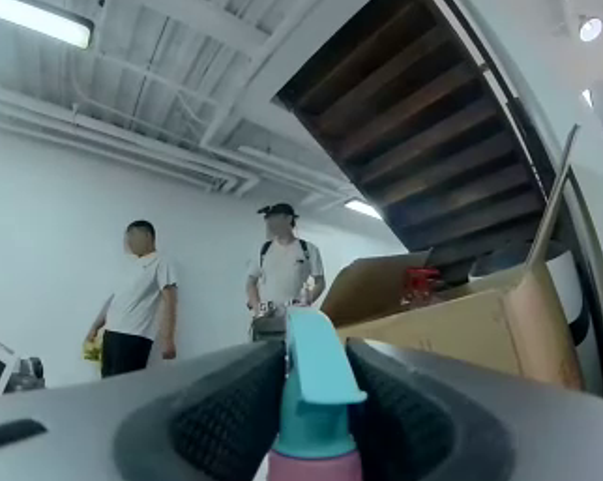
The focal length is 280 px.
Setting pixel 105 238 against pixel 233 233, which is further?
pixel 233 233

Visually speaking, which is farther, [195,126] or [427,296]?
[195,126]

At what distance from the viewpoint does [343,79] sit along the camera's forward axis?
1.74 meters

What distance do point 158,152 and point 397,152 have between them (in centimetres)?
199.7

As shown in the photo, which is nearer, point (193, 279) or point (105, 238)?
point (105, 238)

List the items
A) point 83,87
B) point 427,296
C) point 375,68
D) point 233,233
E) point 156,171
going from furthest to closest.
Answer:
point 233,233
point 156,171
point 83,87
point 375,68
point 427,296

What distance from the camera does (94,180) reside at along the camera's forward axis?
7.222 feet

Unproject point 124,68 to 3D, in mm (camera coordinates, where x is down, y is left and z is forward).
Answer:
(-1291, 1392, 1755)

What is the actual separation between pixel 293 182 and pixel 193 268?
4.372ft

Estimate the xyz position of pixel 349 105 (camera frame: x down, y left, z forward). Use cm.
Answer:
(-94.3, -33.2, 182.4)

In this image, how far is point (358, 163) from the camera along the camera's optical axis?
7.322 feet

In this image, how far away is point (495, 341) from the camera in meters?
0.38

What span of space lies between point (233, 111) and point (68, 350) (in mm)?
2249

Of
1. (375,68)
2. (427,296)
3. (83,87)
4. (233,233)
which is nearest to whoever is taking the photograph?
(427,296)

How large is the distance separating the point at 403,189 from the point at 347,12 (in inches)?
54.35

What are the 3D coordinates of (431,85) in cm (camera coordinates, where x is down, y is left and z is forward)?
(-98.0, -83.1, 153.2)

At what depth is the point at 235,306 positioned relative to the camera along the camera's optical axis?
275.2 centimetres

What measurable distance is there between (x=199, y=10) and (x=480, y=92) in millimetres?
1799

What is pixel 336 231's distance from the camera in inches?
149.48

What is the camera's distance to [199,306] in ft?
8.36

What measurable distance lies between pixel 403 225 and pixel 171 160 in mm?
2150

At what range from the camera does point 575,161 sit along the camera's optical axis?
0.47 meters

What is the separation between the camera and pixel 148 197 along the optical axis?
248.1 cm
